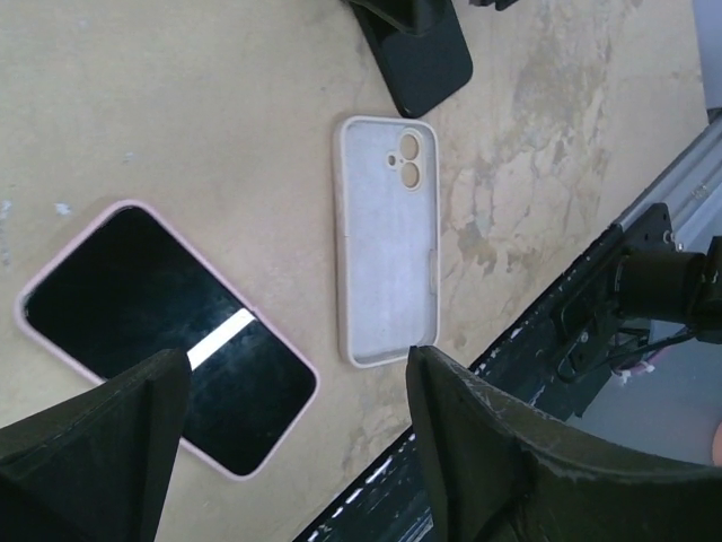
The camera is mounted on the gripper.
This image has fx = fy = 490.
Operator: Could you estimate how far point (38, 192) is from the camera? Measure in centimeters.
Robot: 19.7 cm from the camera.
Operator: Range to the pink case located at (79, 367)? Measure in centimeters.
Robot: Roughly 20.2 cm from the viewpoint.
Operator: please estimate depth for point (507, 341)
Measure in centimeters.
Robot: The camera is 39.6 cm from point (507, 341).
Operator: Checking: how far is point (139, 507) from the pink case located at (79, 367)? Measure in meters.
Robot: The distance is about 0.123 m.
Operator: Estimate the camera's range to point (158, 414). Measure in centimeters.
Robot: Looks like 11.7 cm.
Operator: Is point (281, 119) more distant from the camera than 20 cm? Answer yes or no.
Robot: Yes.
